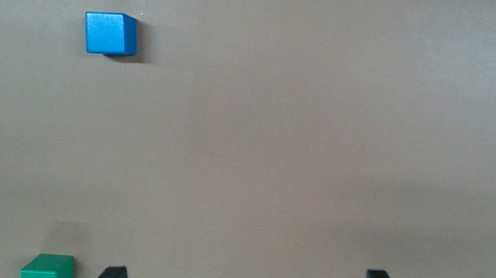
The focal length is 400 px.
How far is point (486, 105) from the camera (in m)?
0.58
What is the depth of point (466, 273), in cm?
62.4
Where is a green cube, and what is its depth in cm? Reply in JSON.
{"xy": [47, 277], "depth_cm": 54.5}
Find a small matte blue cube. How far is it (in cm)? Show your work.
Pixel: (109, 31)
Edge pixels: (85, 33), (135, 33)
Size in the image = 135 − 85 = 50 px
Real size ≈ 6.1 cm
Distance from the camera = focal length × real size ÷ size in the image = 400 × 6.1 ÷ 50 = 48.8 cm
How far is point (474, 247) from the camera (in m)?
0.62
